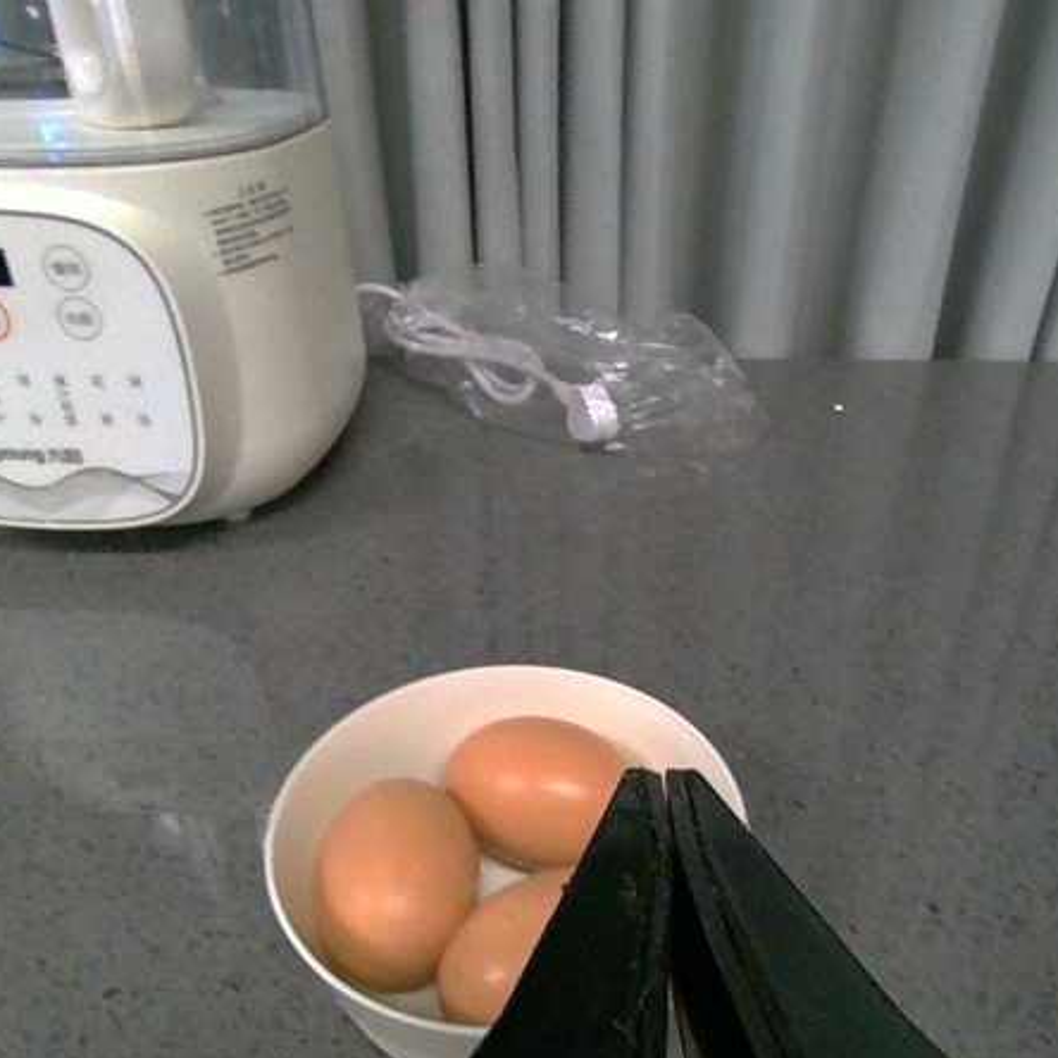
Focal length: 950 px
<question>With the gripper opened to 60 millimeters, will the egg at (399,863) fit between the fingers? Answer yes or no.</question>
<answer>yes</answer>
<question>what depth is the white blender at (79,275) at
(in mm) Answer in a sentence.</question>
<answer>Looking through the camera, the white blender at (79,275) is about 349 millimeters away.</answer>
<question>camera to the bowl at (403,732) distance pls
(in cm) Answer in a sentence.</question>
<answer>Measured from the camera, the bowl at (403,732) is 27.0 centimeters away.</answer>
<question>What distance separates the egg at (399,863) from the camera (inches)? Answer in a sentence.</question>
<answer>The egg at (399,863) lies at roughly 8.9 inches from the camera.</answer>
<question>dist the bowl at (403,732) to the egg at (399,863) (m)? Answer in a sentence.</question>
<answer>Between the bowl at (403,732) and the egg at (399,863), the distance is 0.050 meters.</answer>
